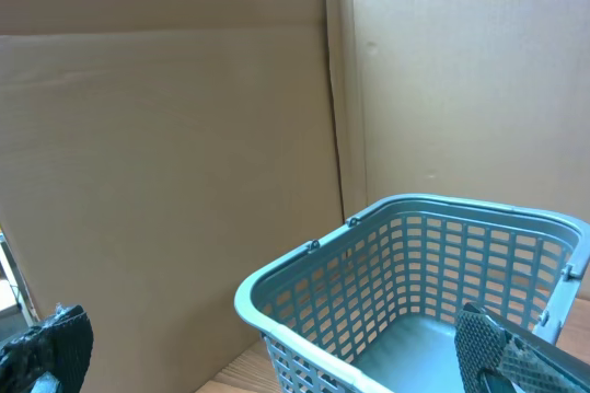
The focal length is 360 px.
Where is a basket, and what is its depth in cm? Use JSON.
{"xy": [351, 304], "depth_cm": 63.0}
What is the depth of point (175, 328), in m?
0.605
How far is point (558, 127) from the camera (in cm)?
66.2
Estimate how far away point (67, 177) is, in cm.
46.3
